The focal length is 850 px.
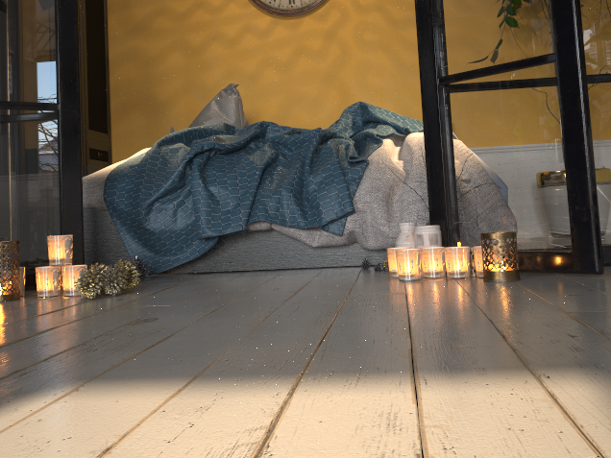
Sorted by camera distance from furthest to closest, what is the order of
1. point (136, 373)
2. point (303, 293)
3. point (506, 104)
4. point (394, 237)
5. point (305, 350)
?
point (394, 237) > point (506, 104) > point (303, 293) > point (305, 350) > point (136, 373)

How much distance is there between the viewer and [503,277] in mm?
2518

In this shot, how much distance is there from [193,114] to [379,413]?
4.94 metres

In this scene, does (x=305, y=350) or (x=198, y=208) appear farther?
(x=198, y=208)

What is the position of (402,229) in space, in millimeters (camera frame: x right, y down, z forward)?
(331, 1, 2948)

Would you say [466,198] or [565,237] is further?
[466,198]

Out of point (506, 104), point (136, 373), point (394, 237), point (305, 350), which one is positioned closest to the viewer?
point (136, 373)

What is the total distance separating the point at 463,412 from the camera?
98cm

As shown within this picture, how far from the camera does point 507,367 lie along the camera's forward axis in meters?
1.23

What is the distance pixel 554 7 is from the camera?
2526mm

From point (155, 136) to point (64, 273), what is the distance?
10.4 ft

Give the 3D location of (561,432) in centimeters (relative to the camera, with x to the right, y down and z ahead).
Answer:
(25, 20, 88)

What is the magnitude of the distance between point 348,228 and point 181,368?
2.06 m

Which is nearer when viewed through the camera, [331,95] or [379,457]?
[379,457]

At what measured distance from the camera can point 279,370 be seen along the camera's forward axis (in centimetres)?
129

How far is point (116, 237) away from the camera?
361cm

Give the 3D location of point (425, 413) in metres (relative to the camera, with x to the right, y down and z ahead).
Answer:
(0.13, 0.20, 0.98)

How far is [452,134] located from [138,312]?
1.28m

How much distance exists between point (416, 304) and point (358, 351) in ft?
2.13

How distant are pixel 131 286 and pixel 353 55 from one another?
327 centimetres

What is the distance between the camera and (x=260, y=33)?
5697mm

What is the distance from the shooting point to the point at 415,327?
165 cm

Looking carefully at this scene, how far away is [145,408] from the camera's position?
42.0 inches
